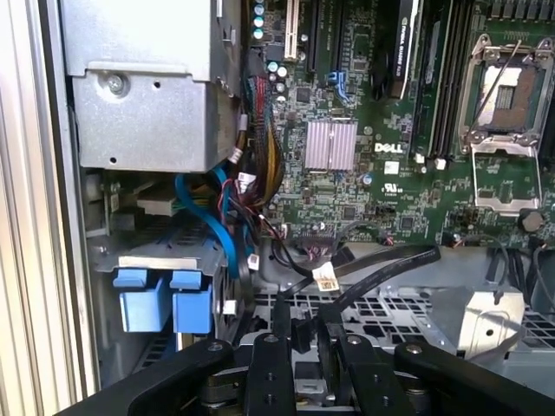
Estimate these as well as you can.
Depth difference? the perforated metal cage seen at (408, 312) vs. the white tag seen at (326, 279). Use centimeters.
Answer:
About 11.0 centimetres
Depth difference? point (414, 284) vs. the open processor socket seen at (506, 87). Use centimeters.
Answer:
About 6.1 centimetres
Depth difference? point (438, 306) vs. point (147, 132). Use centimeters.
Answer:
About 14.1 centimetres
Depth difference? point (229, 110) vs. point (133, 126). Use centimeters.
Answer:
About 8.0 centimetres
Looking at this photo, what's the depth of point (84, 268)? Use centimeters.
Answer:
About 18.1 centimetres
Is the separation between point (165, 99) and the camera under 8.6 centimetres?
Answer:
No
